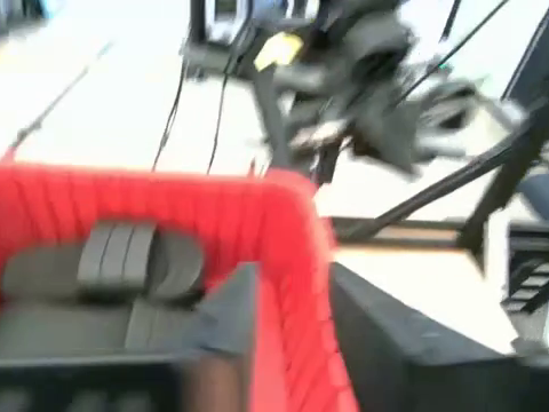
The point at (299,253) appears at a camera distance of 47.7cm.
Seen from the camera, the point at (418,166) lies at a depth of 32.1cm.
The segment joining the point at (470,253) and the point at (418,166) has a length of 48.4cm.
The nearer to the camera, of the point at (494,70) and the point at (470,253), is the point at (470,253).
